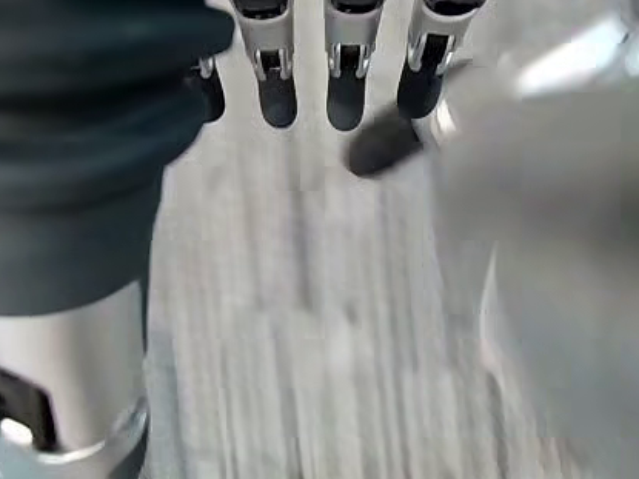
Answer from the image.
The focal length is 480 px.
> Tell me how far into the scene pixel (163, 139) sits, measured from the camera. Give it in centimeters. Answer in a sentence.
The estimated depth of pixel (163, 139) from the camera is 6.4 cm.
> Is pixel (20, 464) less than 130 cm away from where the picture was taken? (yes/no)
Yes
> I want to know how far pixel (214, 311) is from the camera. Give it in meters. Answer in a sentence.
Pixel (214, 311) lies at roughly 0.665 m from the camera.
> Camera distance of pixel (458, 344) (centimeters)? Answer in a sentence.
In this image, the depth of pixel (458, 344) is roughly 57.9 cm.
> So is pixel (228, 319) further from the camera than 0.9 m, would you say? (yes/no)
No
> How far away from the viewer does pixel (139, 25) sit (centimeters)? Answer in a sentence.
The estimated depth of pixel (139, 25) from the camera is 5.3 cm.
